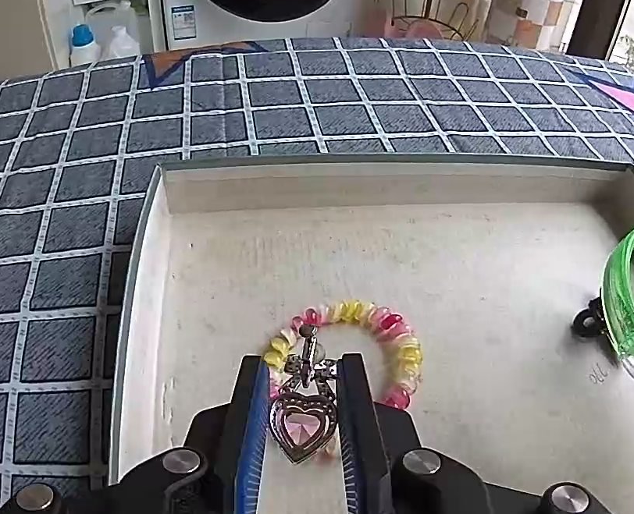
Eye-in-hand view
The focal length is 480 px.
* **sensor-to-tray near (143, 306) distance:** 0.193 meters.
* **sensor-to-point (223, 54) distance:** 0.365 meters.
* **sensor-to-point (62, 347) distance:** 0.198 meters.
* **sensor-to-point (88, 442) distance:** 0.171 meters.
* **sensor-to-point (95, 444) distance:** 0.171 meters.
